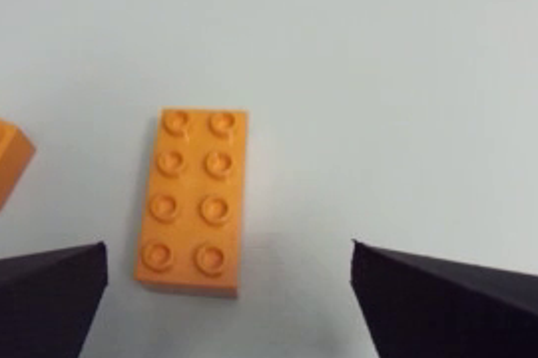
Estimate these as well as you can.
Width-wise, the long orange brick comes in at 0.030 meters.
The camera sees the long orange brick at a depth of 0.145 meters.
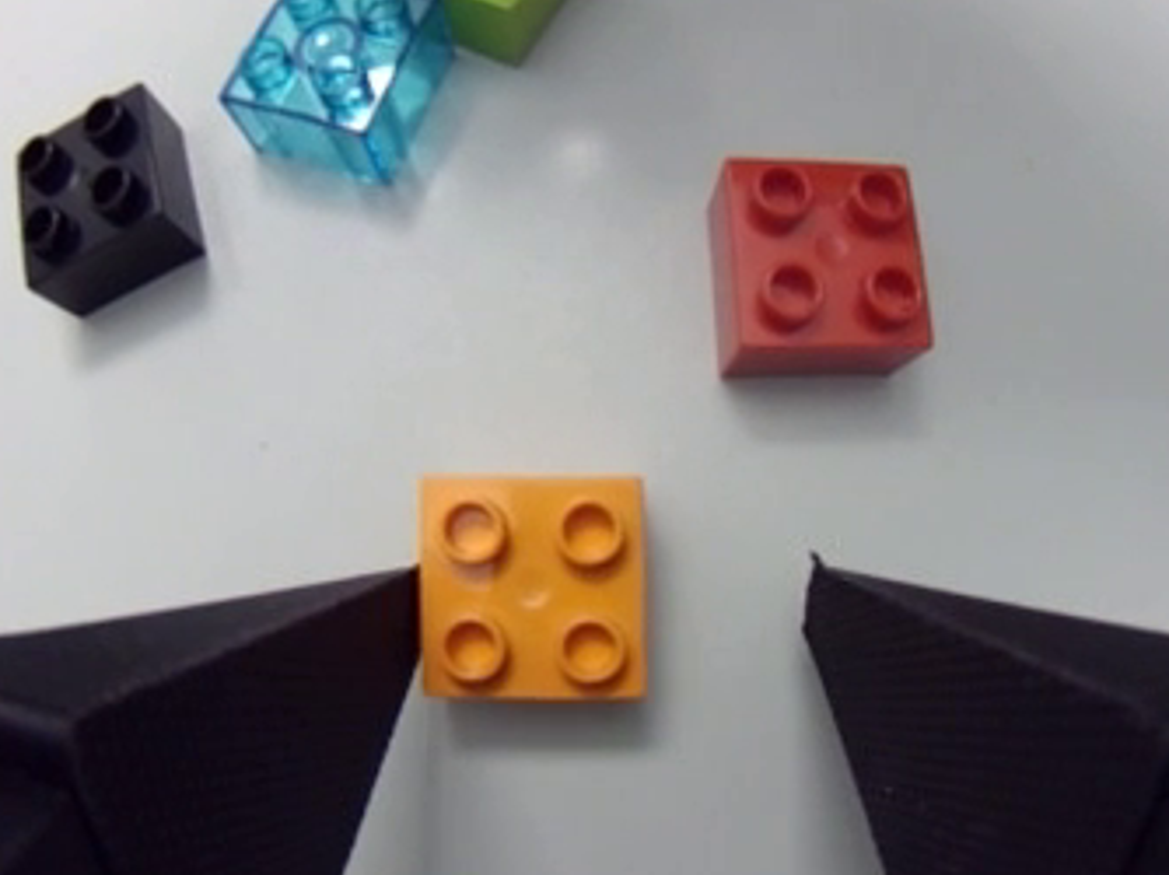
Width-wise, the small orange brick at pixel <533, 586> comes in at 0.030 meters.
The camera sees the red brick at pixel <820, 264> at a depth of 0.118 meters.
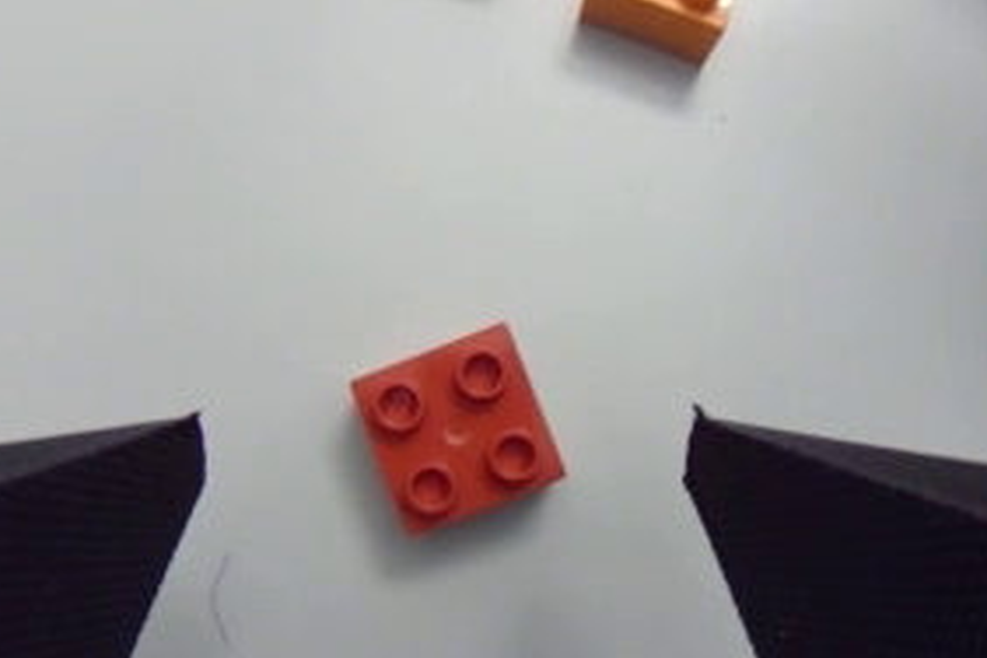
Width-wise, the square red plastic brick comes in at 0.032 meters.
The camera sees the square red plastic brick at a depth of 0.142 meters.
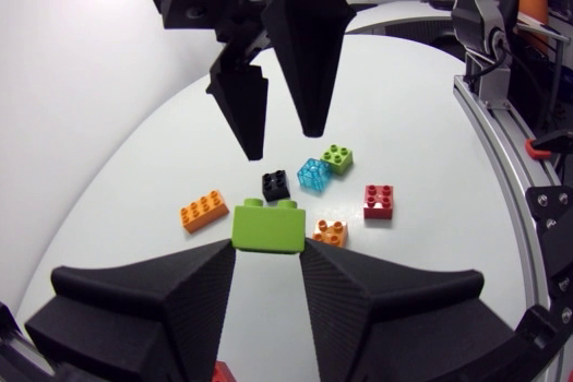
Width-wise, the green brick comes in at 0.021 meters.
The camera sees the green brick at a depth of 0.107 meters.
